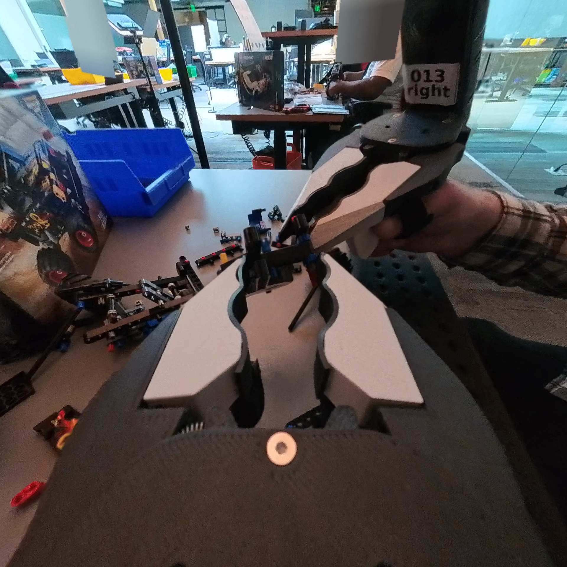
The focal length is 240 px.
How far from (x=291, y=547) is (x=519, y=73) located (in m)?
4.815

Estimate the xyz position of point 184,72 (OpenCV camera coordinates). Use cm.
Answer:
(-49.0, -104.8, 118.0)

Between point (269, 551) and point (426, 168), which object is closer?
point (269, 551)

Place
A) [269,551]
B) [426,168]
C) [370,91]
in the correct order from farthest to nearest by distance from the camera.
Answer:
[370,91] > [426,168] > [269,551]

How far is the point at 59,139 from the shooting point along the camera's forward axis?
1.068ft

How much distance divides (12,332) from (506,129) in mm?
4939

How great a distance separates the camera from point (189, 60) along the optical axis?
4289 millimetres

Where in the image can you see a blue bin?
[132,172]

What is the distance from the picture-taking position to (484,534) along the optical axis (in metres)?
0.039

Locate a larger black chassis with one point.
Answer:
[132,297]

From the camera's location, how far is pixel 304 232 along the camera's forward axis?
14.8cm

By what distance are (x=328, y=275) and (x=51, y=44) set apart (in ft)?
24.186

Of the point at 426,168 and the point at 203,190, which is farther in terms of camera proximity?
the point at 203,190

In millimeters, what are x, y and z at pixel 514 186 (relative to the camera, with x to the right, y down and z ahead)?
(2035, -852, 2095)

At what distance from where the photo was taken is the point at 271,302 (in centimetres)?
28.5

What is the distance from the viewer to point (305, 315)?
0.269 metres

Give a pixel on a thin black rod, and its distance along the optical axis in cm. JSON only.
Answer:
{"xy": [302, 306], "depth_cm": 26.4}

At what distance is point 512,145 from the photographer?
9.328 ft

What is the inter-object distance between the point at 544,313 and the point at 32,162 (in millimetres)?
1767

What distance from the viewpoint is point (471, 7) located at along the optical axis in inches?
4.98
